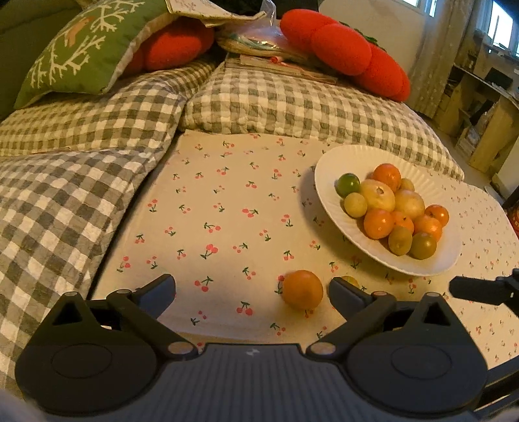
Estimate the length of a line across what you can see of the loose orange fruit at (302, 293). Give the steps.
True size ≈ 3.6 cm
Edge pixels: (302, 269), (302, 311)
Size in the image = 311 − 269 = 42 px
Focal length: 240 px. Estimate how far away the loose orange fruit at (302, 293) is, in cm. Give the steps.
Depth = focal length × true size ÷ size in the image = 240 × 3.6 ÷ 42 = 20.6 cm
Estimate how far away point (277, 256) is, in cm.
23.6
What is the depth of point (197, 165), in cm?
31.2
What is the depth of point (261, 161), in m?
0.324
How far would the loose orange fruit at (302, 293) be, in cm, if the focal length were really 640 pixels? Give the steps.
Depth = focal length × true size ÷ size in the image = 640 × 3.6 ÷ 42 = 54.9 cm
